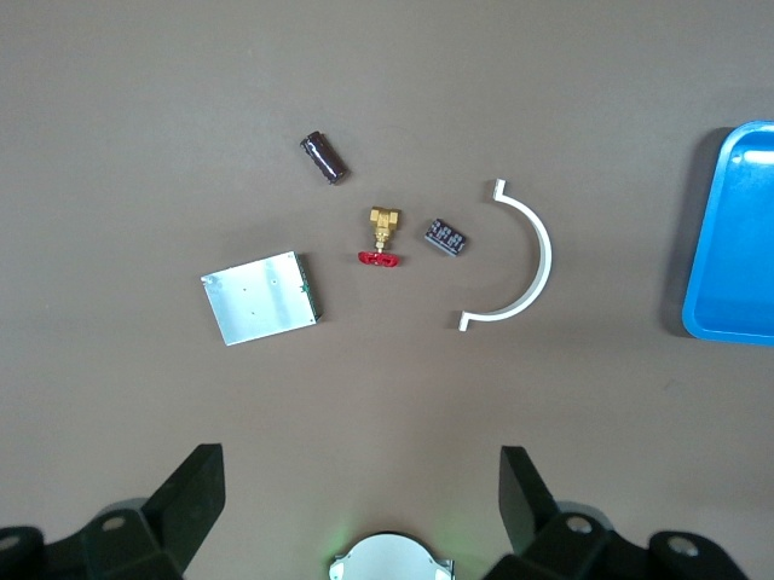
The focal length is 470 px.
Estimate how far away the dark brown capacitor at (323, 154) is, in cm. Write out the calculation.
Physical size: about 6.5 cm
Edges: (308, 135), (341, 178)
Apparent size = sqrt((341 - 308)^2 + (178 - 135)^2) = 54 px
Depth = focal length * physical size / apparent size = 470 * 6.5 / 54 = 56.6 cm
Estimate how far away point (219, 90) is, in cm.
58.7
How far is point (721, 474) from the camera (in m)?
0.663
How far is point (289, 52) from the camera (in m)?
0.571
